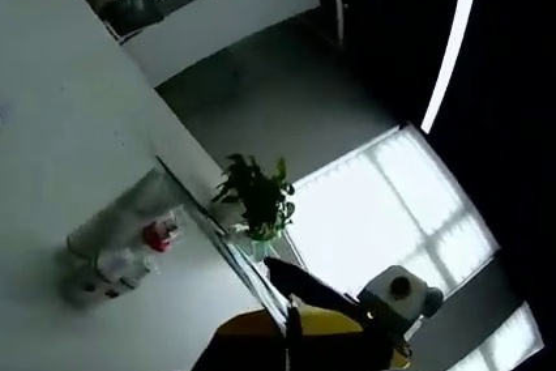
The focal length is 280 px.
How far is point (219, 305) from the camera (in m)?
0.66
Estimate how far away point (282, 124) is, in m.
3.06
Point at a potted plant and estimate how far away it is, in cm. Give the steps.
Pixel: (262, 193)
Edges: (250, 237), (257, 165)
Apparent size = sqrt((257 - 250)^2 + (237 - 165)^2) = 72 px
Real size: about 31.8 cm
Distance = focal length * real size / apparent size = 280 * 31.8 / 72 = 123.7 cm
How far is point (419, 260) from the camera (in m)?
2.27
